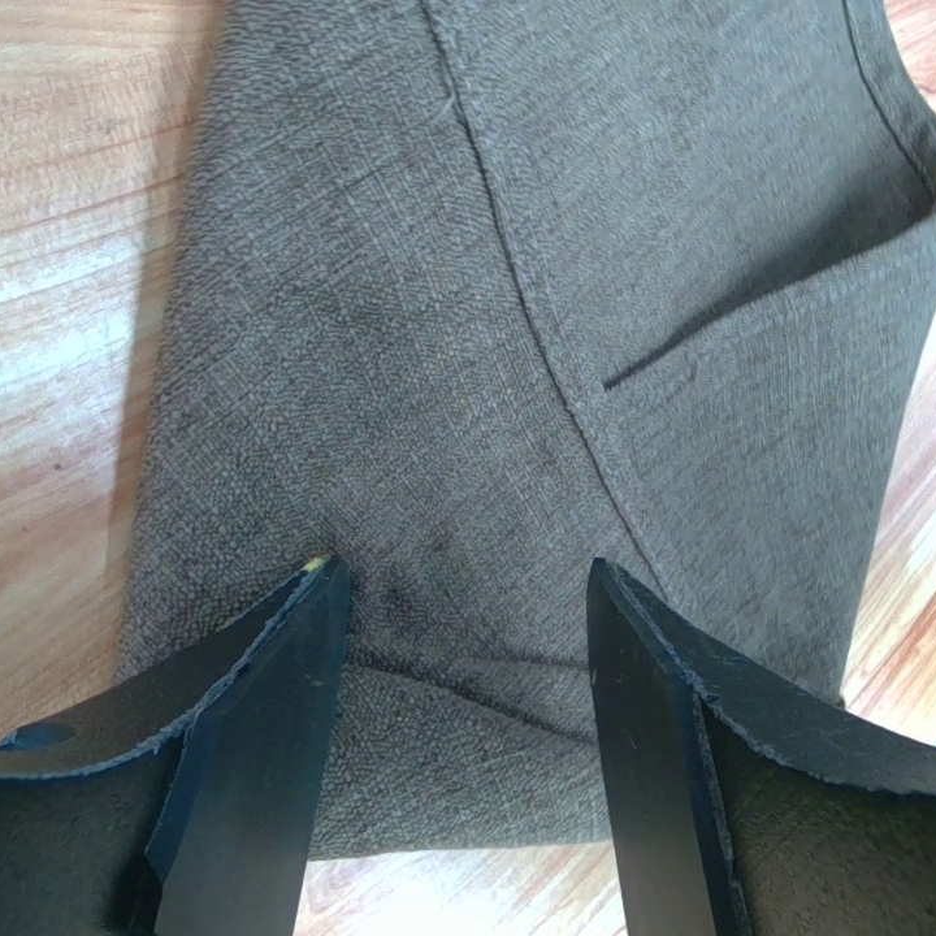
Query: By how much, and which way, is the cloth at column 572, row 219 off to the side of the gripper? Give it in inches. Format: JSON Count right as positive.
Result: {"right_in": 0.9}
Query: How far should the end effector advance along its axis to be level with the cloth at column 572, row 219? Give it in inches. Format: JSON
Result: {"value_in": 3.1}
